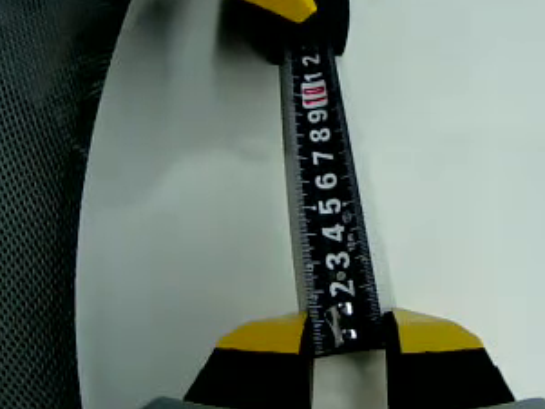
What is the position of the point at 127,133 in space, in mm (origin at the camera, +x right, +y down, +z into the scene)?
(-74, -33, 182)

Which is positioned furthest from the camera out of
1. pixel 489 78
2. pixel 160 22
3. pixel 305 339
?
pixel 160 22

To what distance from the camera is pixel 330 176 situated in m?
0.135

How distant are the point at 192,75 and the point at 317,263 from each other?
11.7 centimetres

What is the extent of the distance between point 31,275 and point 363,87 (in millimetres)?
185

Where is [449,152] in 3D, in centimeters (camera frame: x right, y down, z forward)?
(7.2, -2.0, 14.3)

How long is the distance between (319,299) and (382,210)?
1.75 inches

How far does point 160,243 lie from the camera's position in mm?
158

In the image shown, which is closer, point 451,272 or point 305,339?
point 305,339

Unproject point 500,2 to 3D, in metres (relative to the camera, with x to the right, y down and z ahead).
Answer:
(0.123, -0.108, 0.162)

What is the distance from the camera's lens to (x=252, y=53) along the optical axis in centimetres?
18.2

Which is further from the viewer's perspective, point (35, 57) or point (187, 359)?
point (35, 57)

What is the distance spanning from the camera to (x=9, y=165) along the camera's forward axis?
0.165m

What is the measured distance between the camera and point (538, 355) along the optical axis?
0.110 meters

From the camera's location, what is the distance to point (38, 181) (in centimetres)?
17.9

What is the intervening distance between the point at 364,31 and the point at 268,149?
0.078 m

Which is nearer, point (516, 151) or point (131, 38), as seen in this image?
point (516, 151)

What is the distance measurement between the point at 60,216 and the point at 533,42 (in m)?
0.265

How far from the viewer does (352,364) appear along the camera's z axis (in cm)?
12.5

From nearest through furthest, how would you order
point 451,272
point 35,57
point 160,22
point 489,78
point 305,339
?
1. point 305,339
2. point 451,272
3. point 489,78
4. point 35,57
5. point 160,22

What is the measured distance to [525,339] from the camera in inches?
4.46

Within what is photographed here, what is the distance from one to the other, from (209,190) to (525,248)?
13.0 cm

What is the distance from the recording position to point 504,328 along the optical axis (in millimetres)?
117
